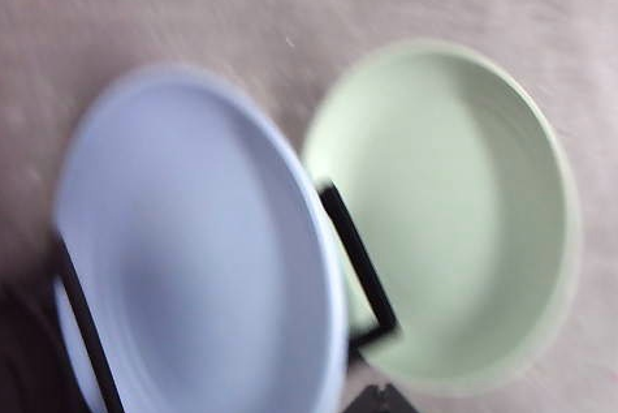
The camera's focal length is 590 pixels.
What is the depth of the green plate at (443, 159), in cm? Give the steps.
Real size ≈ 19.6 cm
Opposite edges: (399, 43), (501, 380)
Size in the image = √((501 - 399)² + (380 - 43)²) = 352 px
Distance = focal length · real size / size in the image = 590 · 19.6 / 352 = 32.9 cm
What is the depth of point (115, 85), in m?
0.42
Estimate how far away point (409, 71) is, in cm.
34.1
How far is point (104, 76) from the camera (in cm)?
41.6
